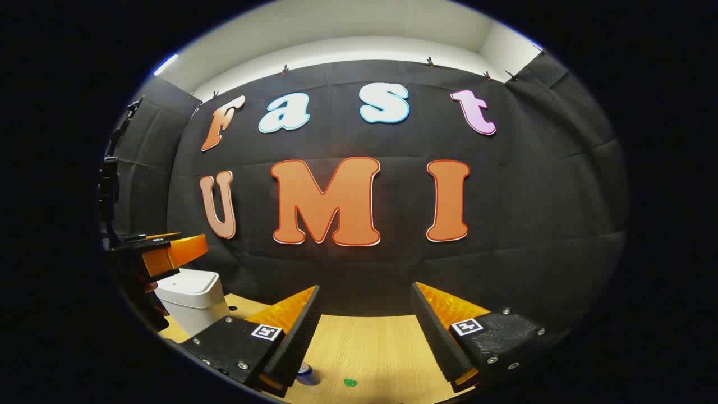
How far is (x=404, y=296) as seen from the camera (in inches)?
22.46

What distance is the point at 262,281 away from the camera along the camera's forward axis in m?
0.604

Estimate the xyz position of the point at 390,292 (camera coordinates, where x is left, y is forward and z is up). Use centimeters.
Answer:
(-11.1, 57.2, -34.6)

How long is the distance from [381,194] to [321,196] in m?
0.187

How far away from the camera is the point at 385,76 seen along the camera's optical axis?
0.552 metres

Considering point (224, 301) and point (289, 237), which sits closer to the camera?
point (224, 301)

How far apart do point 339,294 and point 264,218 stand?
1.370 ft

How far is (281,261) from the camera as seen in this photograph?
1.924 ft

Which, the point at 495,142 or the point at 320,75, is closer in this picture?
the point at 495,142

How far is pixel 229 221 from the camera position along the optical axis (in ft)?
1.904

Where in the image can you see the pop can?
[305,371]

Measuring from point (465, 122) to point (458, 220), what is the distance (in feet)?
1.394

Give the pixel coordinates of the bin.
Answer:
(190,297)

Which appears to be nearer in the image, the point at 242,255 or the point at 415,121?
the point at 415,121

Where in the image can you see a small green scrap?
[350, 382]

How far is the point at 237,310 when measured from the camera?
1.725ft

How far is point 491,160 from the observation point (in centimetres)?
51.5

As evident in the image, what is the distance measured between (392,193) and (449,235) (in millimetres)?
252

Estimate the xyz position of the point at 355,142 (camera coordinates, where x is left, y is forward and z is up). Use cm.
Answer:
(1.1, 55.2, 24.1)

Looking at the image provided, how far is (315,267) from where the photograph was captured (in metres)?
0.578
